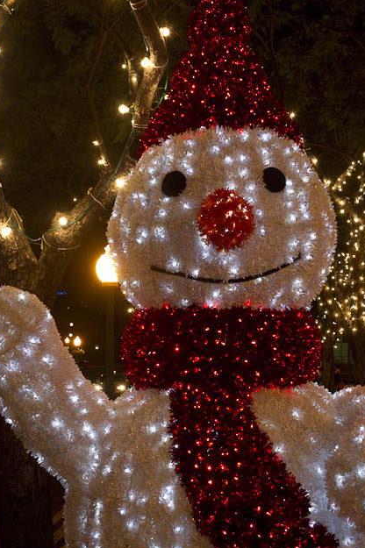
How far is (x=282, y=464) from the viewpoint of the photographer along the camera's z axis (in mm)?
2338

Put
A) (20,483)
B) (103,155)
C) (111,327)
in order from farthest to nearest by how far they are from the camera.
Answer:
(111,327), (103,155), (20,483)

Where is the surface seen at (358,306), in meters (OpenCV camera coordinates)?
(4.68, 0.86, 17.06)

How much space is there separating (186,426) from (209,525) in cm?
35

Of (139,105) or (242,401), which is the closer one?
(242,401)

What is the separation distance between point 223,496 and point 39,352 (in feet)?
3.06

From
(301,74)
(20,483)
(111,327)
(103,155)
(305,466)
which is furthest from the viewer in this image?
(301,74)

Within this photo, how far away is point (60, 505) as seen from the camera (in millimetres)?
8873

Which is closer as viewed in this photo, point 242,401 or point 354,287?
point 242,401

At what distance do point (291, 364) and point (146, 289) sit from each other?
0.66m

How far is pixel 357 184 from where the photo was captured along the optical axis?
16.2 meters

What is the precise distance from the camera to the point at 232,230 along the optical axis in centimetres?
242

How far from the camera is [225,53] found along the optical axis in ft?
9.00

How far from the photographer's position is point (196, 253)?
98.0 inches

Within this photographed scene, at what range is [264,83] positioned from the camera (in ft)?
9.09

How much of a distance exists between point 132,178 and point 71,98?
7898 millimetres

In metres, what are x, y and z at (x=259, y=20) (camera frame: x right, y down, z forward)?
(1.09, -3.60, 8.95)

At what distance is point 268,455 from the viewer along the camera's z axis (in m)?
2.34

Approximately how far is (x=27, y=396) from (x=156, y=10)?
230 inches

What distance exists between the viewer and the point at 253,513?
2.25 meters

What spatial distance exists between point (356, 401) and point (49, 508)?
11.1 feet

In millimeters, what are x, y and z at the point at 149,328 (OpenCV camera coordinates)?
(-131, 216, 2554)
